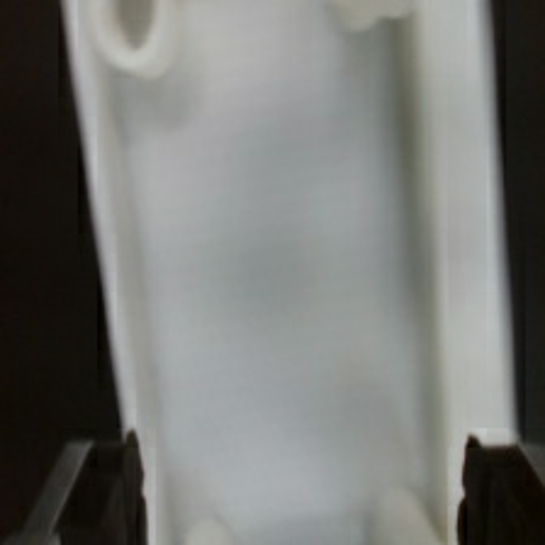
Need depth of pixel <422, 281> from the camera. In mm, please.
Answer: 198
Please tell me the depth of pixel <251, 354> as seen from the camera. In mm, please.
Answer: 204
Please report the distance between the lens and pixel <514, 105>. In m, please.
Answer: 0.194
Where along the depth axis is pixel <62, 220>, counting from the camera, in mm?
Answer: 198
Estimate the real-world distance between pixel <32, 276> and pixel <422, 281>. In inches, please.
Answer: 8.0
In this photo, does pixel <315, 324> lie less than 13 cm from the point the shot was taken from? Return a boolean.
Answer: False
